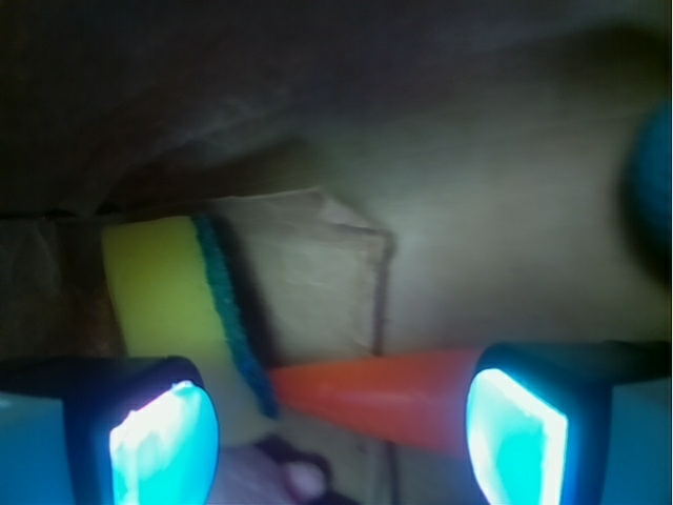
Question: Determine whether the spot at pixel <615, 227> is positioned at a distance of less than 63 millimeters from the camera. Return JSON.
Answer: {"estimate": false}

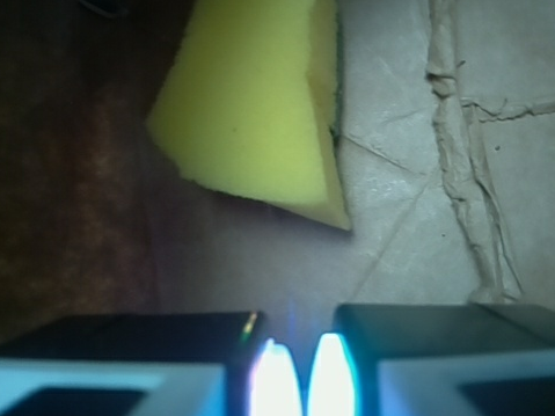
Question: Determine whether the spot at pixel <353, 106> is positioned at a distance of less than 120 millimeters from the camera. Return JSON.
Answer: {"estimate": true}

